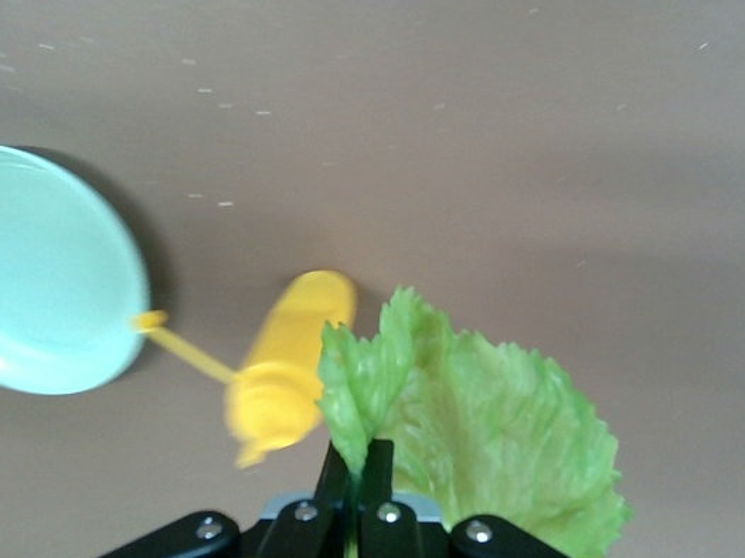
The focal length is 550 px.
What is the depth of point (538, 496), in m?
0.162
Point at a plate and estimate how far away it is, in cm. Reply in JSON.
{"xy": [46, 276], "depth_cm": 42.2}
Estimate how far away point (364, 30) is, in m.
0.339
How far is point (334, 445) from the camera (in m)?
0.150
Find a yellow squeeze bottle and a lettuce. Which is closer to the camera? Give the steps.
Yellow squeeze bottle: at (275, 390), depth ≈ 26.3 cm
Lettuce: at (489, 425), depth ≈ 16.3 cm
Depths: 16.3 < 26.3
Closer to the camera: lettuce
